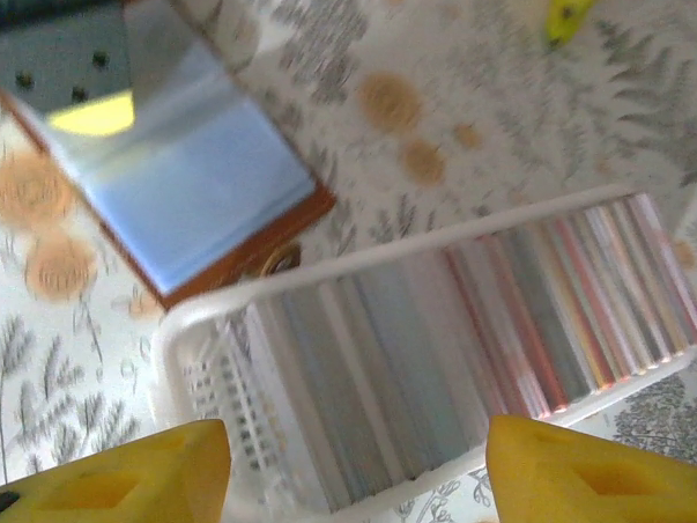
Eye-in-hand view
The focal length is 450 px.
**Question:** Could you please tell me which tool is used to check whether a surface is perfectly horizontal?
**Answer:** A spirit level

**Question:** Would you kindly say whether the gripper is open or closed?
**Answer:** Open

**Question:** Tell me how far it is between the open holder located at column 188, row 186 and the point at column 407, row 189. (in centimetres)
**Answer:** 12.1

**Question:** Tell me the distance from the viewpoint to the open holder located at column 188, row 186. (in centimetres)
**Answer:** 23.0

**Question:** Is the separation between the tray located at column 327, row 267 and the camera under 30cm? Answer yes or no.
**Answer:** yes

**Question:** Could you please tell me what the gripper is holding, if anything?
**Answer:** Nothing visible

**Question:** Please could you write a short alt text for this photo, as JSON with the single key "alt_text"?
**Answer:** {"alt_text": "A blurry view of a pale basket packed with a row of thin, flat items, beside a brown-edged object with a shiny pale surface, on a cloth printed with plants."}

